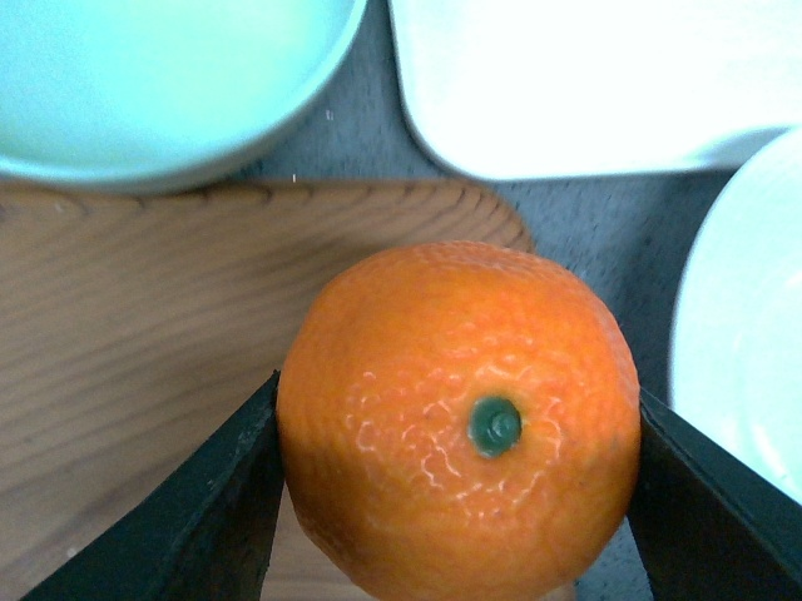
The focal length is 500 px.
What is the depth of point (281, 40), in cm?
17.1
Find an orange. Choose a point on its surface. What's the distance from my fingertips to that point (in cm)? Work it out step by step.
Where the fingertips would meet: at (451, 398), depth ≈ 10.2 cm
Orange: at (458, 413), depth ≈ 7.3 cm
Forward = object depth - fingertip depth = 7.3 - 10.2 = -2.9 cm
Right of the fingertips ≈ -0.2 cm
Down from the fingertips ≈ -0.3 cm
Total distance = sqrt(forward^2 + right^2 + down^2) = sqrt((-2.9)^2 + (-0.2)^2 + (-0.3)^2) = 2.9 cm
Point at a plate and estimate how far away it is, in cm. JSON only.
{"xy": [736, 337], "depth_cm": 17.1}
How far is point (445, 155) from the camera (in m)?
0.180
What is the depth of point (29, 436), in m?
0.139
